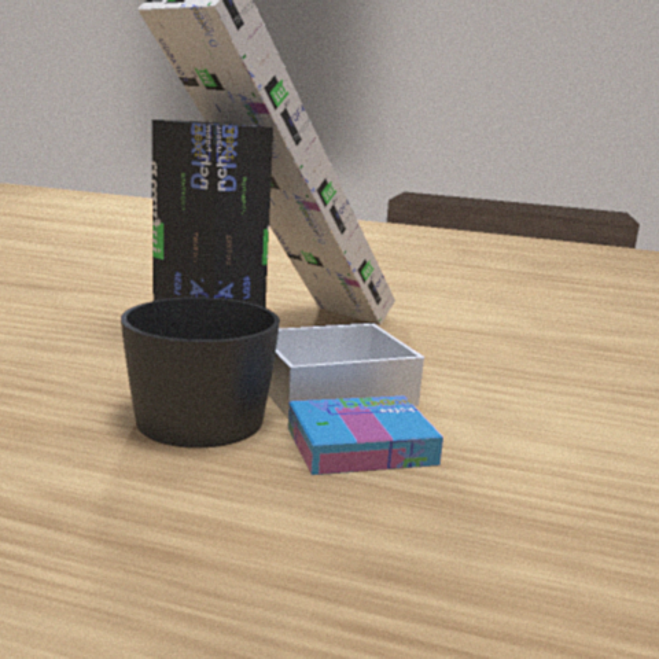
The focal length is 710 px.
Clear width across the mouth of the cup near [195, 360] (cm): 6.5 centimeters
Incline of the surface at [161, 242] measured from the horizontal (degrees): 90°
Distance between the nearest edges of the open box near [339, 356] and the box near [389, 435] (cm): 1.1 centimeters
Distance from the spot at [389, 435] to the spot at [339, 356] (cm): 11.6 centimeters
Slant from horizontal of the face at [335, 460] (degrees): 90°
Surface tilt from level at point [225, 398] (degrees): 83°
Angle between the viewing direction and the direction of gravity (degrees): 73°
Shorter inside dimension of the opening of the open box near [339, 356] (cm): 5.5 centimeters
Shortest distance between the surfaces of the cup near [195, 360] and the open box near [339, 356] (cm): 0.7 centimeters
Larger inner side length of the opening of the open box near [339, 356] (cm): 6.8 centimeters
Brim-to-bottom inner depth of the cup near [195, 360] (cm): 4.8 centimeters
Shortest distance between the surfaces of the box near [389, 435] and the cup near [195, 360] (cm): 1.0 centimeters
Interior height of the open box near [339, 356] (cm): 2.5 centimeters
